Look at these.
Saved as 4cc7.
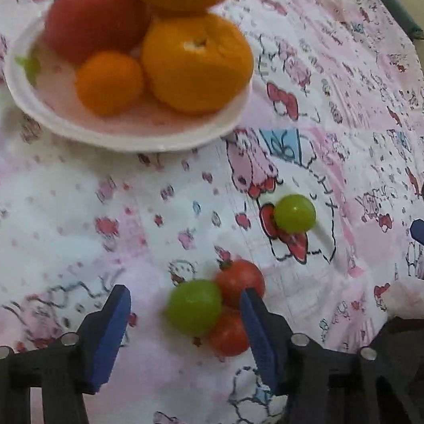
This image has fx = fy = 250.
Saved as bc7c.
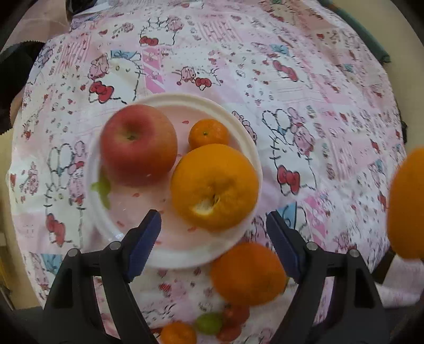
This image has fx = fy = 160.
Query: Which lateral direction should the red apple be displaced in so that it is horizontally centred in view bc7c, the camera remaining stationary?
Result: right
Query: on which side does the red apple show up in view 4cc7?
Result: left
